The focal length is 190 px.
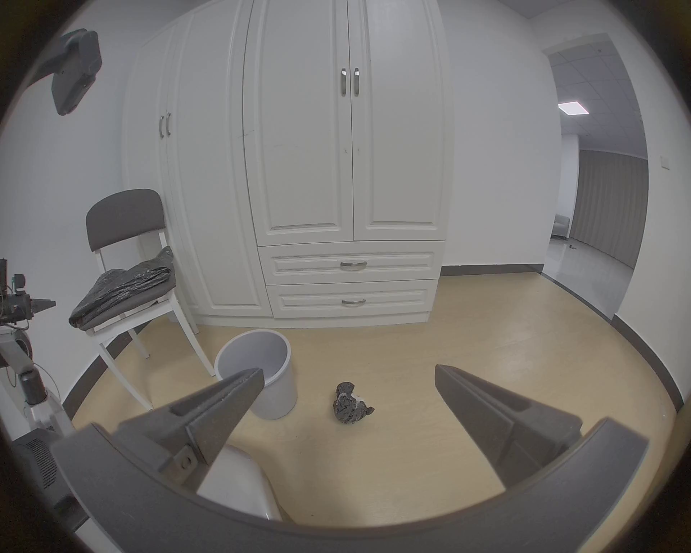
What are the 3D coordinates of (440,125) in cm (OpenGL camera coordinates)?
(35.7, 56.7, -52.8)

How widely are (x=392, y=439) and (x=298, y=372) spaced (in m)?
0.427

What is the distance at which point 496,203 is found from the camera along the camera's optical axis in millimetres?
1146

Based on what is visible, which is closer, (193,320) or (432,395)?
(432,395)

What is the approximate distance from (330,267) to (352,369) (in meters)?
0.429

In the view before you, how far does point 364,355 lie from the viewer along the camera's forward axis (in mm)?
768

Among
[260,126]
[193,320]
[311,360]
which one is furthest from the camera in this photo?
[193,320]

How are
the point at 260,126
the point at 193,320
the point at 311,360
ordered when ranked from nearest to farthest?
the point at 260,126 < the point at 311,360 < the point at 193,320

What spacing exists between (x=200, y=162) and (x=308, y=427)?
1053mm

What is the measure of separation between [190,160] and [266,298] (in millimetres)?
704

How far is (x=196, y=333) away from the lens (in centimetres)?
86.1

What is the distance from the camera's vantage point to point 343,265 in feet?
2.536

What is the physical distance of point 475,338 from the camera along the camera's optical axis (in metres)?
0.797

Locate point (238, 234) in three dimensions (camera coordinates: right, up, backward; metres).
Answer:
(-0.443, 0.176, -0.700)

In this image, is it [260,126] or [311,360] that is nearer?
[260,126]

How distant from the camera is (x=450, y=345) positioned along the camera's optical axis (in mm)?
779

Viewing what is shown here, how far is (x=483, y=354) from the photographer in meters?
0.700

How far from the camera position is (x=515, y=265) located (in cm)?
140.6

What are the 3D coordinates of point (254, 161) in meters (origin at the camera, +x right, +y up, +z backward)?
(-0.334, 0.426, -0.579)

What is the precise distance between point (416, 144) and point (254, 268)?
0.822 metres

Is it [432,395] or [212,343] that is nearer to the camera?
[432,395]

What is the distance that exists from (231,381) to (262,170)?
0.734m

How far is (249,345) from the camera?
56.3 centimetres
